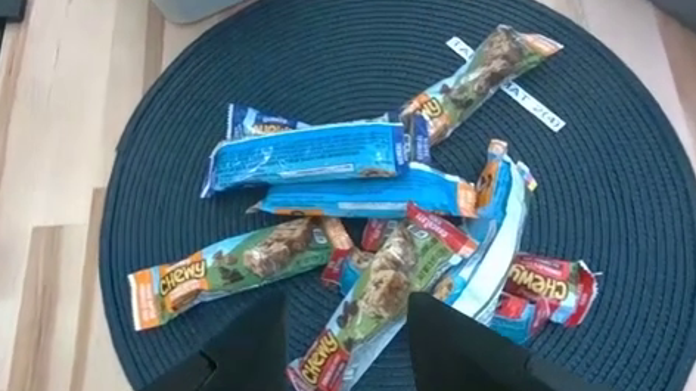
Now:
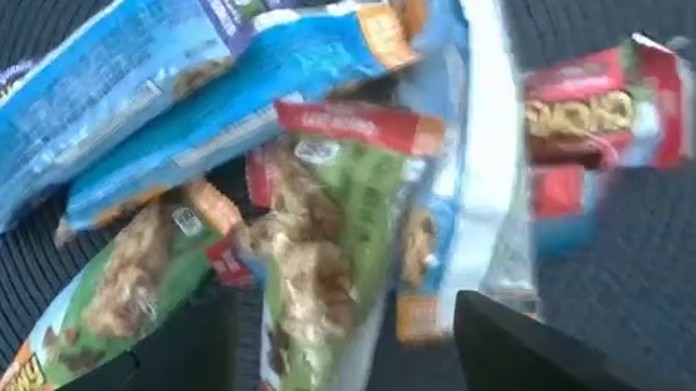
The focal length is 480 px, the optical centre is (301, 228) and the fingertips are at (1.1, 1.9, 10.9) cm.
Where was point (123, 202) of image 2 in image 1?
[296, 210]
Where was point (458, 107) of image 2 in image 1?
[486, 244]
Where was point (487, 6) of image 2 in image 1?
[517, 211]
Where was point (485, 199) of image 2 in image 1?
[479, 289]
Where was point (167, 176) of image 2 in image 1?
[328, 208]
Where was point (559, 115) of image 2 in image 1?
[530, 278]
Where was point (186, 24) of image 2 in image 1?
[382, 149]
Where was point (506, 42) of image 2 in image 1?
[519, 230]
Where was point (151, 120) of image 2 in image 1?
[338, 179]
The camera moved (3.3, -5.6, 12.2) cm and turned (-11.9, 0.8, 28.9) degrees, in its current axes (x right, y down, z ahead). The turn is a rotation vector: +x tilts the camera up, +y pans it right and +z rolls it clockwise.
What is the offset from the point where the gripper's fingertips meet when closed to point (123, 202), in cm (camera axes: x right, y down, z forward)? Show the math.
Match in image 1: (296, 210)
Lens distortion: small
Corrected for the turn = (296, 210) rotated by (11.9, -0.8, -28.9) degrees = (256, 119)
Disparity in x = 256 - 123 = 133 px
Pixels from centre = 256 - 301 = -45 px
Depth = (focal length * move right - pixels from centre * move ahead) / disparity = (480 * 3.3 - (-45) * 12.2) / 133 = (1584 - (-549)) / 133 = 2133 / 133 = 16.0 cm
Right of the camera = (x - centre x) * depth / focal length = (123 - 301) * 16.0 / 480 = -5.9 cm
Down from the camera = (y - centre y) * depth / focal length = (202 - 228) * 16.0 / 480 = -0.9 cm
From the fingertips = (right, down, depth) - fingertips = (-5.9, -0.9, 16.0) - (1.1, 1.9, 10.9) = (-7.0, -2.8, 5.1) cm
Between the fingers? no
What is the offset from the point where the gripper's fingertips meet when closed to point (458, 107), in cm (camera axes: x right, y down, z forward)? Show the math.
Match in image 1: (486, 244)
Lens distortion: small
Corrected for the turn = (486, 244) rotated by (11.9, -0.8, -28.9) degrees = (444, 54)
Disparity in y = 54 - 107 = -53 px
Pixels from centre = 54 - 228 = -174 px
Depth = (focal length * move down - pixels from centre * move ahead) / disparity = (480 * (-5.6) - (-174) * 12.2) / (-53) = (-2688 - (-2122.8)) / (-53) = -565.2 / (-53) = 10.7 cm
Right of the camera = (x - centre x) * depth / focal length = (458 - 301) * 10.7 / 480 = 3.5 cm
Down from the camera = (y - centre y) * depth / focal length = (107 - 228) * 10.7 / 480 = -2.7 cm
From the fingertips = (right, down, depth) - fingertips = (3.5, -2.7, 10.7) - (1.1, 1.9, 10.9) = (2.4, -4.6, -0.2) cm
Between the fingers? no
